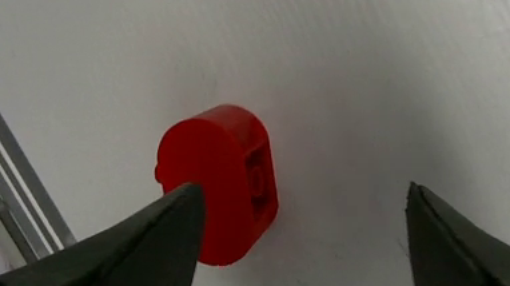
left or right of the gripper, the rounded red block? Use a full sentence. With the gripper as reference, the rounded red block sits to the left.
Looking down the gripper's axis, how far ahead of the tips is the rounded red block? I need it in cm. Use a full sentence. In the gripper's forward direction, the gap from the tips to the rounded red block measures 4.5 cm.
